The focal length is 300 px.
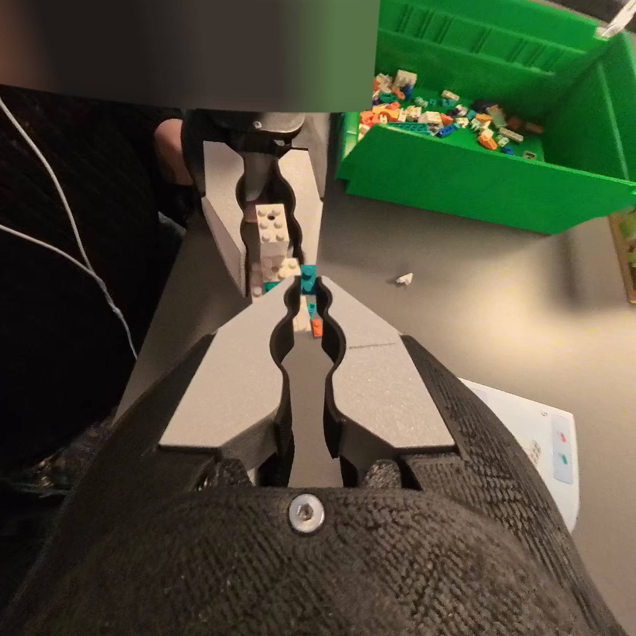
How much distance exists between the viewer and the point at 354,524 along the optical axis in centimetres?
5.0

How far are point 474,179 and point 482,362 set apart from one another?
0.589 ft

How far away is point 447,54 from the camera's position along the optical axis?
34.9 centimetres

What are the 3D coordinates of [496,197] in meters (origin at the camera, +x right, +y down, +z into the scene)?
(0.180, -0.124, 0.305)

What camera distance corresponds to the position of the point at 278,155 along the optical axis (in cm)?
21.1

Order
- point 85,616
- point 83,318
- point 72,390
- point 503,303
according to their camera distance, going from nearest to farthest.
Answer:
1. point 85,616
2. point 83,318
3. point 72,390
4. point 503,303

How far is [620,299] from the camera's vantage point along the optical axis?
0.366 metres

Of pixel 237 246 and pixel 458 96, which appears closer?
pixel 237 246

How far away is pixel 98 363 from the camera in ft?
0.910

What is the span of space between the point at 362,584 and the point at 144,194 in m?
0.331

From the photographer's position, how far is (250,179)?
0.233 m

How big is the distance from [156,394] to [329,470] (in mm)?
222

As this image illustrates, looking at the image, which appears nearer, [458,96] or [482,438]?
[482,438]

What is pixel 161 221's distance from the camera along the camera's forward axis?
1.364 feet

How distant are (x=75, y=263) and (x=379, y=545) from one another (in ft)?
0.888

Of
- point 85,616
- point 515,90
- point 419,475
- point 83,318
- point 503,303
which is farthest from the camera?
point 515,90

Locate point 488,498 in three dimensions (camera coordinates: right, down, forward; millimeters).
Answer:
(31, 33, 58)

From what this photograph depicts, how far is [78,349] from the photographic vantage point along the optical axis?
0.249m

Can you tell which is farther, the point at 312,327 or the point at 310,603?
the point at 312,327

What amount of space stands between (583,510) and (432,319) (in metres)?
0.221

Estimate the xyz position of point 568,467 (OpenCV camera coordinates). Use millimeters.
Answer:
(218, 130, 276)

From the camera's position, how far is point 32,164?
0.611ft

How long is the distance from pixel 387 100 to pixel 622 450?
18.14 inches
